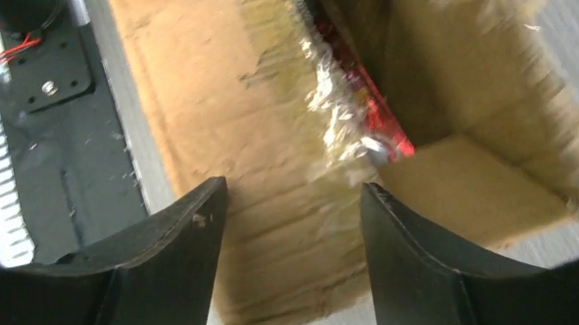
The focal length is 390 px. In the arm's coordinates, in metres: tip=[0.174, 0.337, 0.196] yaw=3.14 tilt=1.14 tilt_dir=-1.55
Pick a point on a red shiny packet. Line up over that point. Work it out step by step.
Red shiny packet: pixel (379, 114)
Spot straight below the gripper: (292, 193)
Error right in the image ≈ 0.058 m
Error up in the image ≈ 0.076 m
Image right, in the arm's axes = (cos(yaw), sin(yaw)) = (cos(3.14), sin(3.14)) = (-1.000, 0.002)
Image up, in the arm's axes = (-sin(yaw), cos(yaw)) = (-0.002, -1.000)
Move = error right × image right + error up × image up = 0.058 × (-1.000, 0.002) + 0.076 × (-0.002, -1.000) = (-0.058, -0.076) m
Goal = tip + move = (0.174, 0.337) + (-0.058, -0.076) = (0.116, 0.261) m
Distance to move = √((-0.058)² + (-0.076)²) = 0.096 m
Lined up before moving (within 0.02 m)? 0.096 ≥ 0.02, so no
